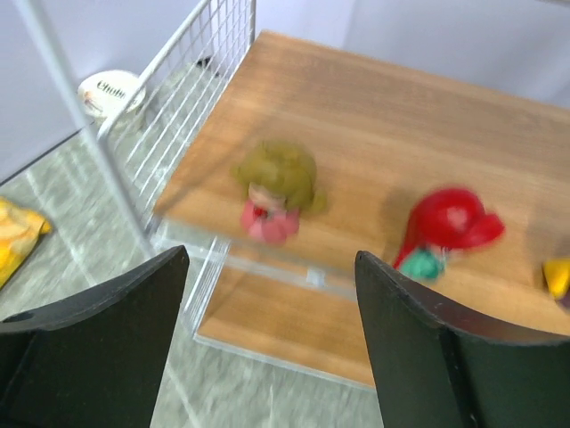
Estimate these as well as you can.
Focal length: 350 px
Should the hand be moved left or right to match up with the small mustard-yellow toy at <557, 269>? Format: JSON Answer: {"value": "right"}
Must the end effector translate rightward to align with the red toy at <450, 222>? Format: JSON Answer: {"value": true}
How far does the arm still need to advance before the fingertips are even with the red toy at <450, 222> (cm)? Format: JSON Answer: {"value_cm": 1.2}
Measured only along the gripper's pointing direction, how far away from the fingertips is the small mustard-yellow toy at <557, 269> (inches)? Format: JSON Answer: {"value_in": 0.5}
